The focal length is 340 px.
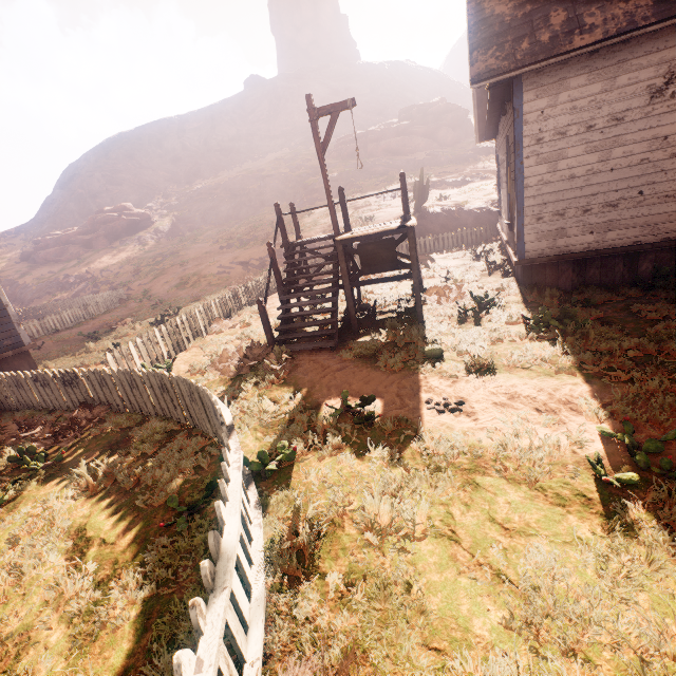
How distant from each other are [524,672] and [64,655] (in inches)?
138

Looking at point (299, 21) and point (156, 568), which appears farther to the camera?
point (299, 21)

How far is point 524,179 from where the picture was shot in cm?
789

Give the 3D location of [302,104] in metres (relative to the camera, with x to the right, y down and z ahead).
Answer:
(-6.51, -43.02, 62.16)

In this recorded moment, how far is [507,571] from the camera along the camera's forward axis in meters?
2.69

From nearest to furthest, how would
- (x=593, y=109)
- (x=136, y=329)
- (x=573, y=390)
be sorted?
(x=573, y=390)
(x=593, y=109)
(x=136, y=329)

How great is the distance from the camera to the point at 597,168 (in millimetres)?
7355

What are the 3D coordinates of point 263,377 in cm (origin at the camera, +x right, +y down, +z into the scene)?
(-151, 80, 686)

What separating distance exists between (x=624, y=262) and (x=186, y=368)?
11.1m

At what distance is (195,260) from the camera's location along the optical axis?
104 ft

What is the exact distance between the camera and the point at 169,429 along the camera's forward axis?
6.11 meters

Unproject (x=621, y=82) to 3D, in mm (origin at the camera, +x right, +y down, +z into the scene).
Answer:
(5651, -5082, 6734)

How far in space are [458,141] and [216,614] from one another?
52004 millimetres

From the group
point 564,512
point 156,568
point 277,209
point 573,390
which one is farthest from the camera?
point 277,209

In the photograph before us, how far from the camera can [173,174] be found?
5797cm

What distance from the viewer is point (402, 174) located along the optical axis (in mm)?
8508

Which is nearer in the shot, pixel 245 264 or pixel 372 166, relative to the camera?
pixel 245 264

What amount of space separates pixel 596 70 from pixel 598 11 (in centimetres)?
99

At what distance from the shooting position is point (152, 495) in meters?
4.40

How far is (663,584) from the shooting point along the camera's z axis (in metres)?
2.41

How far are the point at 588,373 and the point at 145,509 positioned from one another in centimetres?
636

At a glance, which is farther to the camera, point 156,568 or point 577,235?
point 577,235

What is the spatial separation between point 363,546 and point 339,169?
44.0 m
